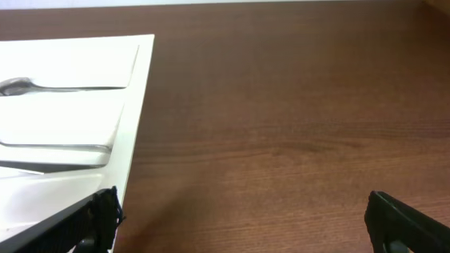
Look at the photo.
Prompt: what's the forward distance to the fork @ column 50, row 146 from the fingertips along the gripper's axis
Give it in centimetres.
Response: 16.3 cm

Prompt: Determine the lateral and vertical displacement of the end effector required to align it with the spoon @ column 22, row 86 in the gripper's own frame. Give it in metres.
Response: left 0.294 m, then down 0.046 m

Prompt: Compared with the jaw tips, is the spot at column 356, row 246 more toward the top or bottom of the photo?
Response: bottom

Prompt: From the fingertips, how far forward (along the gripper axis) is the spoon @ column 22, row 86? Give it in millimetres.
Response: 253 mm

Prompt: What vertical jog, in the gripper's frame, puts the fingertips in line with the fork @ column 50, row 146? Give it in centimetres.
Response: down 8.3 cm

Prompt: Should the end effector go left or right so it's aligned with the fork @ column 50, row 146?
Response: left

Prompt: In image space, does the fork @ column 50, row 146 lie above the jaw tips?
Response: yes

